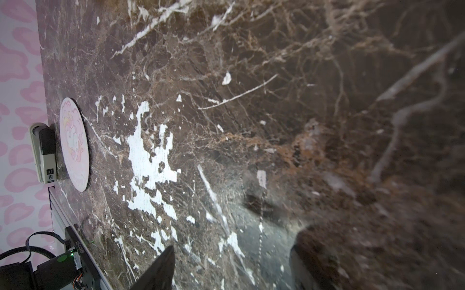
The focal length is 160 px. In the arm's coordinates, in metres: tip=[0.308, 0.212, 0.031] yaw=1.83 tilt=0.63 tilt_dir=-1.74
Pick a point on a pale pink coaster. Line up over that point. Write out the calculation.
Pale pink coaster: pixel (73, 136)
Going straight down, the gripper lands at: (256, 217)
Offset right in the image: about -0.394 m
Offset up in the image: about 0.017 m
Image right, in the arm's axes = (cos(yaw), sin(yaw)) = (cos(1.83), sin(1.83)) = (-0.256, 0.967)
Image up, in the arm's axes = (-sin(yaw), cos(yaw)) = (-0.967, -0.256)
Move = offset right * image right + offset up * image up = -0.394 * (-0.256, 0.967) + 0.017 * (-0.967, -0.256) = (0.084, -0.385) m
New position = tip + move = (0.308, 0.212) + (0.084, -0.385) = (0.392, -0.173) m
Distance to move = sqrt(0.084^2 + (-0.385)^2) = 0.394 m
Lined up before moving (within 0.02 m)? 0.394 >= 0.02, so no
